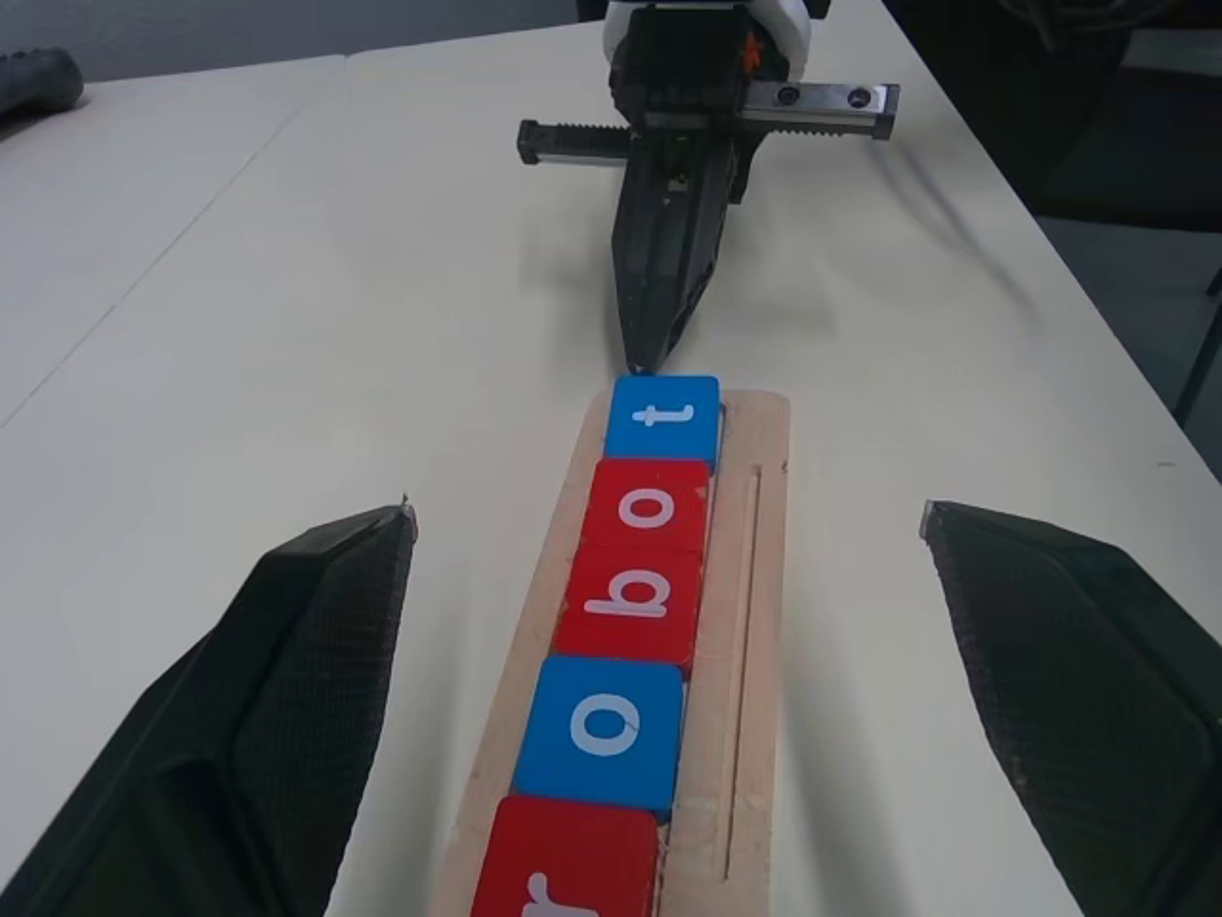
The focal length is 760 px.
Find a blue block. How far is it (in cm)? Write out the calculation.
Location: (604, 725)
Edge pixels: (530, 716), (678, 745)
Size in the image = sqrt((678 - 530)^2 + (745 - 716)^2) = 151 px
Real size ≈ 2.6 cm
Depth = focal length * real size / size in the image = 760 * 2.6 / 151 = 13.1 cm
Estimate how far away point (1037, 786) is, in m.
0.077
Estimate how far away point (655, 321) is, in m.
0.226
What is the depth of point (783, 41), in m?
0.237
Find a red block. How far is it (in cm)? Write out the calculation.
Location: (562, 858)
Edge pixels: (485, 856), (655, 856)
Size in the image = 655 - 485 = 170 px
Real size ≈ 2.6 cm
Depth = focal length * real size / size in the image = 760 * 2.6 / 170 = 11.6 cm
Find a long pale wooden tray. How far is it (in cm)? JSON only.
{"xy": [715, 841], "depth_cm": 11.5}
